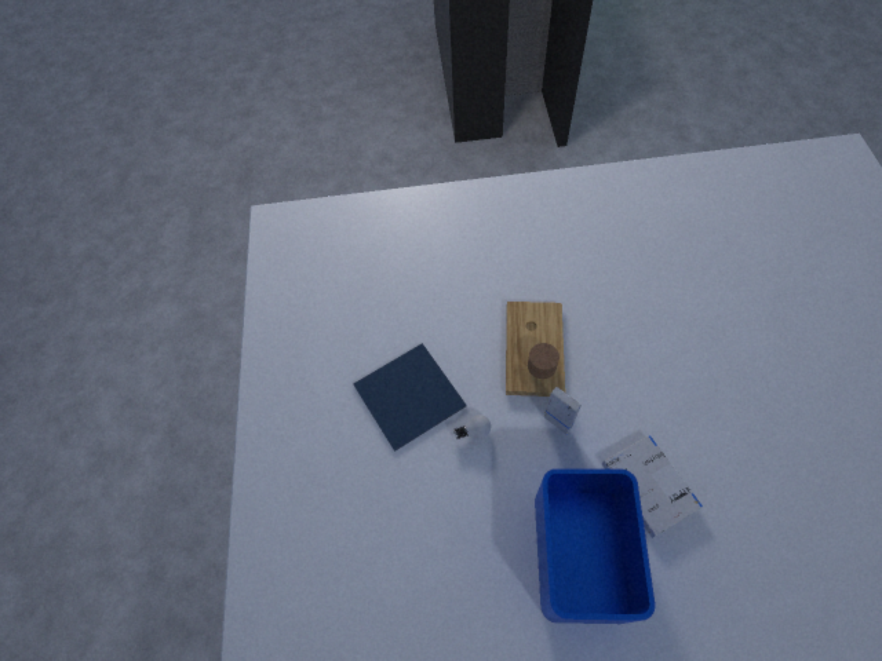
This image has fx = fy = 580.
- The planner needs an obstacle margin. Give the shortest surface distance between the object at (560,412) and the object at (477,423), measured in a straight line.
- ~5 cm
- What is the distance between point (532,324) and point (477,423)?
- ~13 cm
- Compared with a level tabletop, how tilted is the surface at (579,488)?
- ~88 degrees
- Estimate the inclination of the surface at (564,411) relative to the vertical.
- ~1 degree
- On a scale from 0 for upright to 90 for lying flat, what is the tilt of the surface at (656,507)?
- ~90 degrees
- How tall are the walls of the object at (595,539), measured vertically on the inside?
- ~7 cm
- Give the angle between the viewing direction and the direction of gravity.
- ~29 degrees
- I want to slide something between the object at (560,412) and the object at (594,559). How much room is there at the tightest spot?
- ~5 cm
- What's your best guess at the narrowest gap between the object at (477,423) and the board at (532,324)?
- ~4 cm
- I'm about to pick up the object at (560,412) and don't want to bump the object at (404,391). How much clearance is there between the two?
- ~8 cm
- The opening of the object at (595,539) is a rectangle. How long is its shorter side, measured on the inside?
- ~7 cm
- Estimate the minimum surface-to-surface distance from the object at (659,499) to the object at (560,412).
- ~4 cm
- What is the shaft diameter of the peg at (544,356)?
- ~3 cm
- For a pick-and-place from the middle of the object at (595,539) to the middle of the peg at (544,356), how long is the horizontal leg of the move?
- ~18 cm
